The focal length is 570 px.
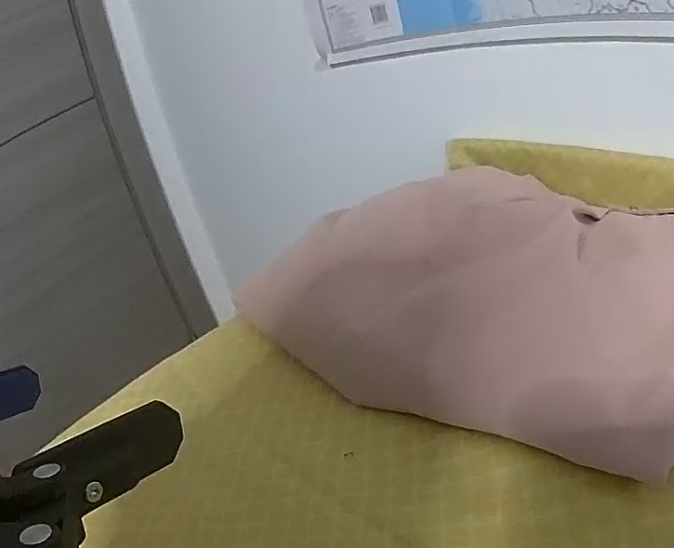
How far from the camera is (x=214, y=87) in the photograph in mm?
1002

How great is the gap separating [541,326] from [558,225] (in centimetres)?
8.3

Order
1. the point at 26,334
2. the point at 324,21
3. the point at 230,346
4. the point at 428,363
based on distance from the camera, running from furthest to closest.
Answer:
the point at 26,334 > the point at 324,21 > the point at 230,346 > the point at 428,363

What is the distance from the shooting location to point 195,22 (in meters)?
0.957

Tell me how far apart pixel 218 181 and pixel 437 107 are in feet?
2.231

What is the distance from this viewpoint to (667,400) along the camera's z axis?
0.190m

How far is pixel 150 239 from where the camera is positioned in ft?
4.408

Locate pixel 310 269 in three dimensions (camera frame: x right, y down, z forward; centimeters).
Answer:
(-1.8, -0.3, 37.5)

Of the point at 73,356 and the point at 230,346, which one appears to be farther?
the point at 73,356

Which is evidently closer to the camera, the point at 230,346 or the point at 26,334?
the point at 230,346

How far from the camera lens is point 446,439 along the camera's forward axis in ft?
0.820

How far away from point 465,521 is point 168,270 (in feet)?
4.176

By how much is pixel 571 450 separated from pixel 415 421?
0.083m

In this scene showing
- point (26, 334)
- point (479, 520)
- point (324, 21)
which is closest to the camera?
point (479, 520)

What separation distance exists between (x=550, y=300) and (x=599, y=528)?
11.4 centimetres

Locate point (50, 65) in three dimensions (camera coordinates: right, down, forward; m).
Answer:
(-0.661, -0.497, 1.129)

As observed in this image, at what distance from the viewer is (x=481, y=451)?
236mm

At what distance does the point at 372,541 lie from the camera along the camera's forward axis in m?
0.211

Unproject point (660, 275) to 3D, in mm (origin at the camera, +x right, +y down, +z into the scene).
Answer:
(162, -5, 260)

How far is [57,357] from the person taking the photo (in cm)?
122.6

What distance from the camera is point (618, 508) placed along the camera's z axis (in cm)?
18.4

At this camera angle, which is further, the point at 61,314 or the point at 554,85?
the point at 61,314

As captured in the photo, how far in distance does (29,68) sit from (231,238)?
641mm
